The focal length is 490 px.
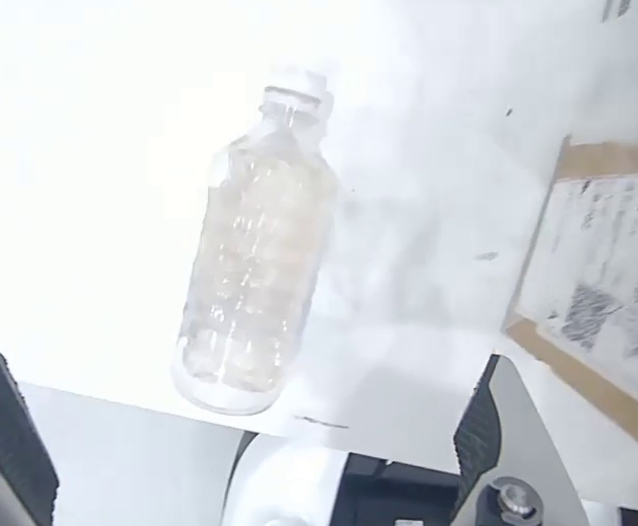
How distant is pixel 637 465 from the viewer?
0.34 meters

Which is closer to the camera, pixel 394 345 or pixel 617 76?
pixel 617 76

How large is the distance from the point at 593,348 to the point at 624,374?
0.02 m

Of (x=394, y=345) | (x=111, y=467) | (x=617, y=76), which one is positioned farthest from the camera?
(x=111, y=467)

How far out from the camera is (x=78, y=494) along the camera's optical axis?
98.1 centimetres

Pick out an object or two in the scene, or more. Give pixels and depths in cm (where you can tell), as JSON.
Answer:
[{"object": "clear bottle", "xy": [259, 253]}, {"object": "white bench", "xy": [17, 50], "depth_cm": 27.3}]

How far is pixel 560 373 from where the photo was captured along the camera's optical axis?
0.797ft

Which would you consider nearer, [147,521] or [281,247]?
[281,247]

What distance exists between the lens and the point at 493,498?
85 millimetres

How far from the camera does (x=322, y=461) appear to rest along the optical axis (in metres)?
0.64

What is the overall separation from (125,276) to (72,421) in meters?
0.85

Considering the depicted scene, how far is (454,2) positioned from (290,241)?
0.15m

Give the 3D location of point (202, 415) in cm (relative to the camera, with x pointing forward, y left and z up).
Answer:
(31.8, 7.9, -10.4)

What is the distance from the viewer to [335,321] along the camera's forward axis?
0.31 metres

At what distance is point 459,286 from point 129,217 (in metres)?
0.21

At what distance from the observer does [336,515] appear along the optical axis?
2.160ft

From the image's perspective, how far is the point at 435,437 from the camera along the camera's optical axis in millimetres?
329

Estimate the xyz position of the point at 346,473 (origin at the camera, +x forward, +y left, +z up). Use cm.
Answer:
(72.5, -4.6, -32.5)
